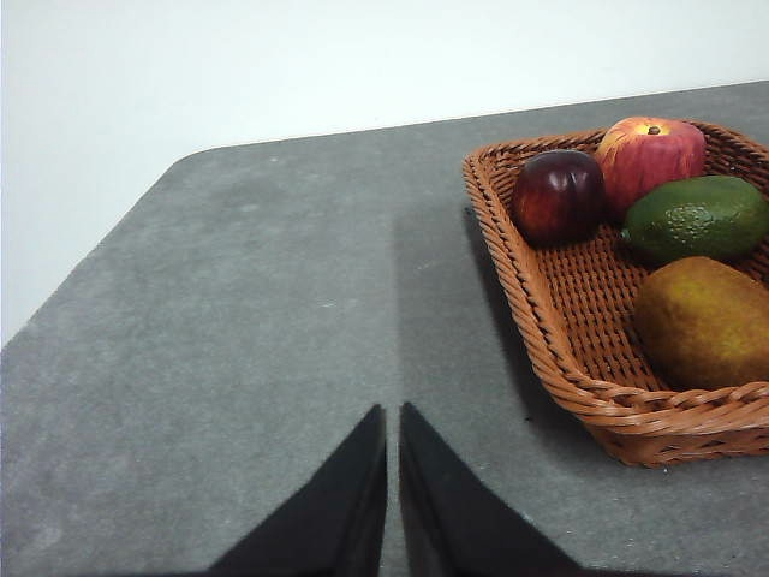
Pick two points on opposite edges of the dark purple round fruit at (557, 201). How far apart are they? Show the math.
True size: about 6.3 cm
Opposite edges: (547, 152), (566, 242)
Size in pixels = sqrt((566 - 547)^2 + (242 - 152)^2) = 92 px
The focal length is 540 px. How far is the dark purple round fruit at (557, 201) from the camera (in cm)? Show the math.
Depth = focal length * true size / size in pixels = 540 * 6.3 / 92 = 37.0 cm
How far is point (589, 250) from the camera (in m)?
0.38
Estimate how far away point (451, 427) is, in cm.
27.3
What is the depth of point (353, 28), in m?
0.65
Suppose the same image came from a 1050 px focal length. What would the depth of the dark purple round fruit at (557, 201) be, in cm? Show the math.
Depth = focal length * true size / size in pixels = 1050 * 6.3 / 92 = 71.9 cm
